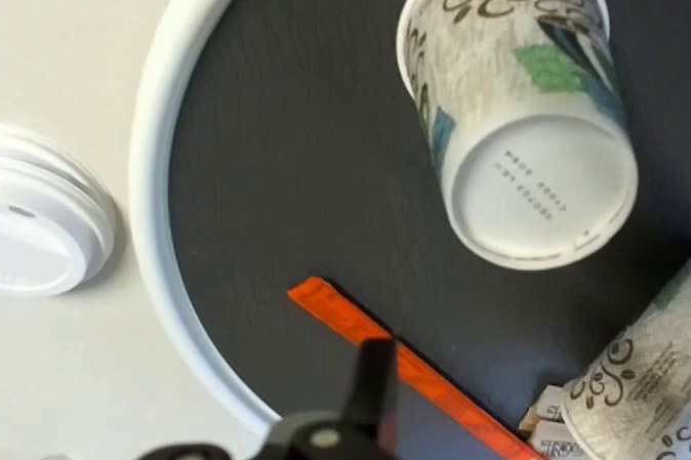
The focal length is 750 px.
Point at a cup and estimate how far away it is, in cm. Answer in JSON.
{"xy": [503, 52], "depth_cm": 23.7}
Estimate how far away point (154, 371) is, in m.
0.460
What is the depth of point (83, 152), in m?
0.360
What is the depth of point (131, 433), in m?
0.497
